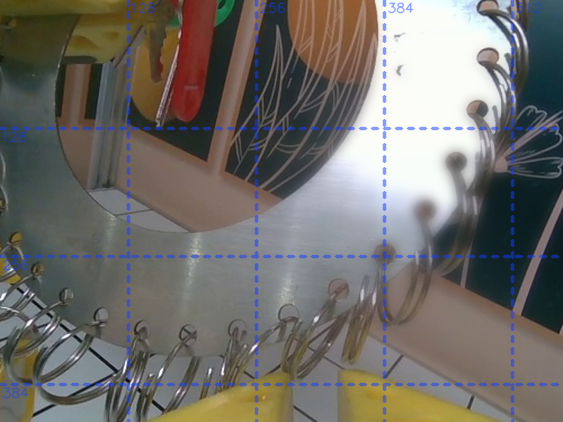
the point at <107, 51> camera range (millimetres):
144
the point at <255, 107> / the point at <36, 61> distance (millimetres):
602
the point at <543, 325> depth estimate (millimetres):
522
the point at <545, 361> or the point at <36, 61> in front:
point at <36, 61>
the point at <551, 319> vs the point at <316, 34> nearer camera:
point at <551, 319>
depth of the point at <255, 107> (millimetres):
720
